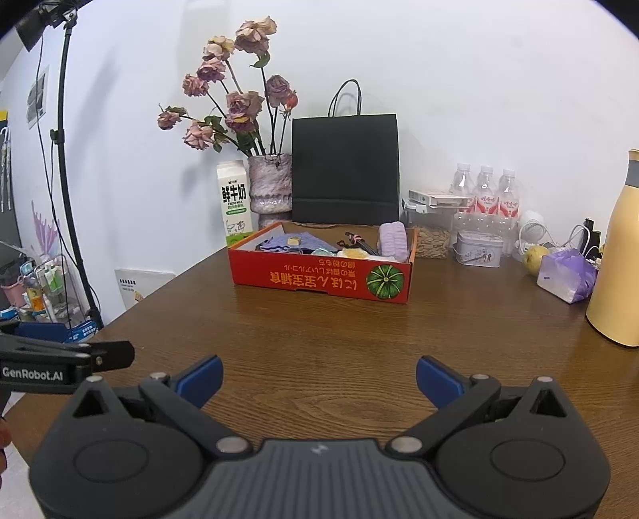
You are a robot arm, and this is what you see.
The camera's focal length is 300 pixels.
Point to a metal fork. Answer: no metal fork visible
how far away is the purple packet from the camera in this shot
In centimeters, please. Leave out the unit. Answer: 41.9
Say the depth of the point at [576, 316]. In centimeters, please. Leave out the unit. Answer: 38.2
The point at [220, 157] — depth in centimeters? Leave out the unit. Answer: 80.6
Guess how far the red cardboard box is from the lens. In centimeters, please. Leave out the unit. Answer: 48.4
